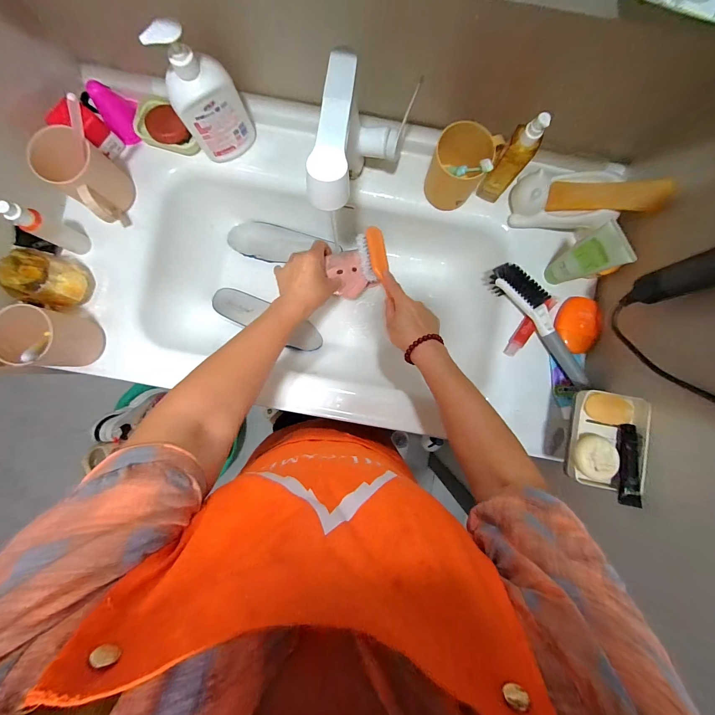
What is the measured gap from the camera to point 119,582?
0.578 feet

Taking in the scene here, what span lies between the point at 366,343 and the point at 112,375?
476 mm

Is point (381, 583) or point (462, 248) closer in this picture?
point (381, 583)

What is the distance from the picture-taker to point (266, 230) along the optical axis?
0.73 meters

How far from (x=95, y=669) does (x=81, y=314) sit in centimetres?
59.6

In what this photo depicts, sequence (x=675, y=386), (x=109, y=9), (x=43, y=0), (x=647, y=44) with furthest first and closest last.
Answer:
(x=109, y=9) → (x=43, y=0) → (x=647, y=44) → (x=675, y=386)

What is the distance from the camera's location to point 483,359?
57.1cm

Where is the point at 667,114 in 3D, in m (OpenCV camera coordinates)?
(0.440, -0.344, 0.454)

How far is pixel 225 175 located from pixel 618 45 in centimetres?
65.6

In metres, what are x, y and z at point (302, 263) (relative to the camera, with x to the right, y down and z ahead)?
(-0.081, -0.137, 0.470)

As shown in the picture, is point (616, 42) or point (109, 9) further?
point (109, 9)

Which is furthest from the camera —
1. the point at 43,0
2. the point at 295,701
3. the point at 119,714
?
the point at 43,0

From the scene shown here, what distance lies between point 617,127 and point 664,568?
0.63 metres

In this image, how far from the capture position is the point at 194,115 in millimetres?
464

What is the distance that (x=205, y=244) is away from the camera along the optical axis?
0.67 metres

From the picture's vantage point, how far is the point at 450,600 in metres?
0.20

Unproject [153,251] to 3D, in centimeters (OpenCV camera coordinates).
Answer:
(-37.9, -19.6, 59.3)

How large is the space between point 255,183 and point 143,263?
10.70 inches

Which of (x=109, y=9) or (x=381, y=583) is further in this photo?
(x=109, y=9)

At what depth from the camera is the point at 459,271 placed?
63.3 centimetres

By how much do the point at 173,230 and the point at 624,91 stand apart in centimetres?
77.6

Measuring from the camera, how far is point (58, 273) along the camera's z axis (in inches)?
20.32

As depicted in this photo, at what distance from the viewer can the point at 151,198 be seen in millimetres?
575
